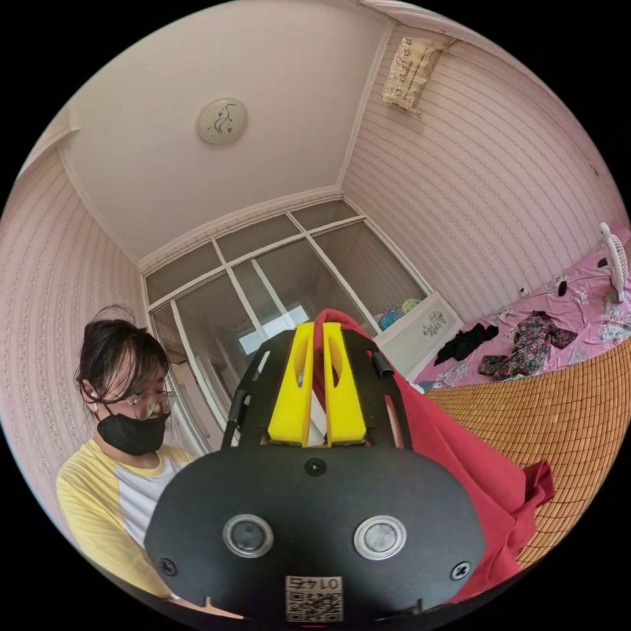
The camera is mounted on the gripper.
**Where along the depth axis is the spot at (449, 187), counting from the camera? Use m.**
Roughly 1.264 meters from the viewpoint.

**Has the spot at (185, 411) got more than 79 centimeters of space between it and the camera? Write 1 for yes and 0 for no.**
1

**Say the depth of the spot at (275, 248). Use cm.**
Somewhere near 217.5 centimeters.

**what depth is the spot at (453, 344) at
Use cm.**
Somewhere near 149.5 centimeters.

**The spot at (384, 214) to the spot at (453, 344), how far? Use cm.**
Straight line: 185.9 centimeters.

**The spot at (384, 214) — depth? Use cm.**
Maybe 217.9 centimeters.

